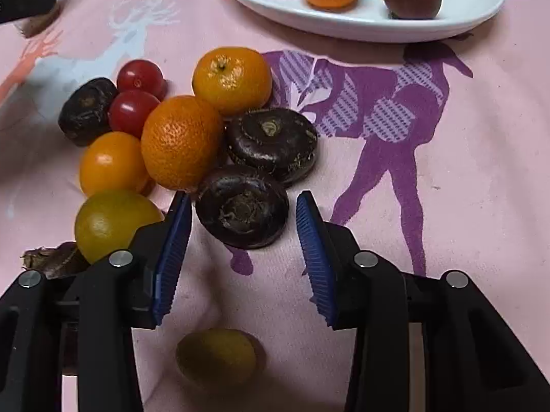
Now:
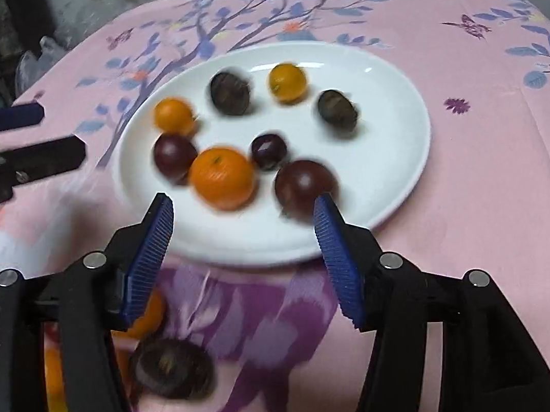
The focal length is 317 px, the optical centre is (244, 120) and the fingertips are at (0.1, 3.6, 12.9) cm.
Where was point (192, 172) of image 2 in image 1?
out of view
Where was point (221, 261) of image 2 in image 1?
[335, 34]
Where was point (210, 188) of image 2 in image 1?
out of view
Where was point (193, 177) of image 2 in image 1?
out of view
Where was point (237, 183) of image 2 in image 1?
out of view
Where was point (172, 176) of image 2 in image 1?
out of view
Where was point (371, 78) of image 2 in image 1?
out of view
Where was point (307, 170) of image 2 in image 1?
out of view
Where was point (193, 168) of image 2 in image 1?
out of view
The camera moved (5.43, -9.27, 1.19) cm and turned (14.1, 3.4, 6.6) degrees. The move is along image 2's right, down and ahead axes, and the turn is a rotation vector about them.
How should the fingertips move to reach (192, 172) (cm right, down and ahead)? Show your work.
In image 1: out of view, so can't triangulate
Depth ~ 21.1 cm
Right of the camera = (x - centre x) * depth / focal length = (192 - 244) * 21.1 / 317 = -3.5 cm
Down from the camera = (y - centre y) * depth / focal length = (172 - 120) * 21.1 / 317 = 3.5 cm
Offset = (right, down, depth) - fingertips = (-3.5, 3.5, 21.1) - (0.1, 3.6, 12.9) = (-3.6, -0.1, 8.2) cm
Would closing now pinch that exact spot? no
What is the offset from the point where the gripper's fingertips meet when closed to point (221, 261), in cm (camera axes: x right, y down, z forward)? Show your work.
In image 1: (335, 34)
Lens distortion: too large to triangulate
Depth ~ 15.5 cm
Right of the camera ~ -1.2 cm
Down from the camera ~ 7.5 cm
Offset = (right, down, depth) - fingertips = (-1.2, 7.5, 15.5) - (0.1, 3.6, 12.9) = (-1.3, 3.9, 2.6) cm
Would closing now pinch that exact spot? no
